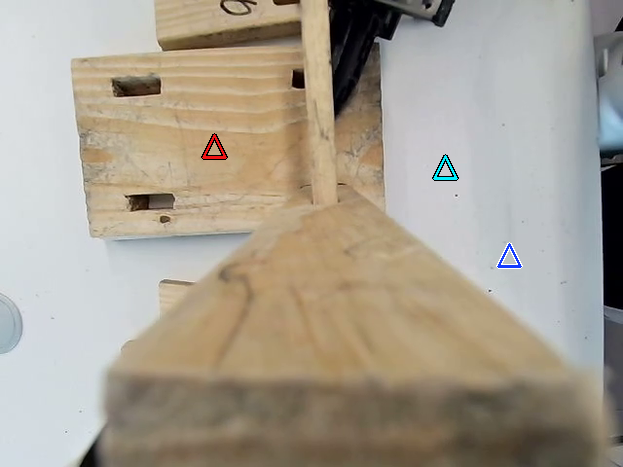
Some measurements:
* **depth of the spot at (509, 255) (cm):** 27.7
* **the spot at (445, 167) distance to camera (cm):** 26.6
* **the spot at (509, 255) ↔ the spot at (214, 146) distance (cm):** 27.5
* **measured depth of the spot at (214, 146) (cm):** 22.0
